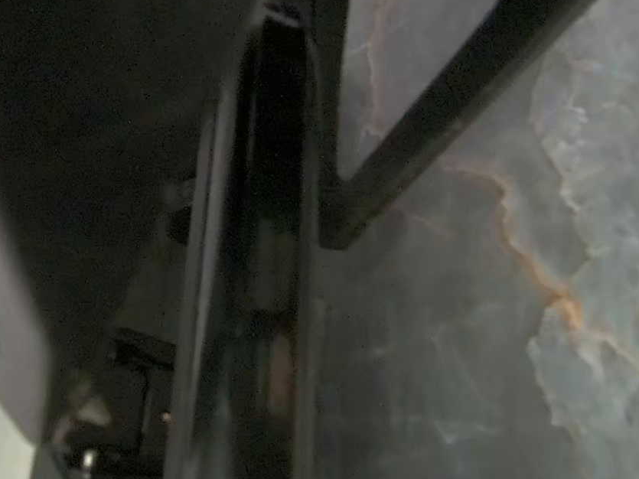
How far does pixel 379,392 lie from the point of view of this shot? Answer in a sentence.
The distance between the lens and pixel 379,392 is 6.1 in.
pixel 397,330 further from lens than pixel 608,341
Yes
Guess how far pixel 459,353 is from the lens. Answer in a sentence.
The z-distance from the camera to pixel 459,353 is 5.8 in.
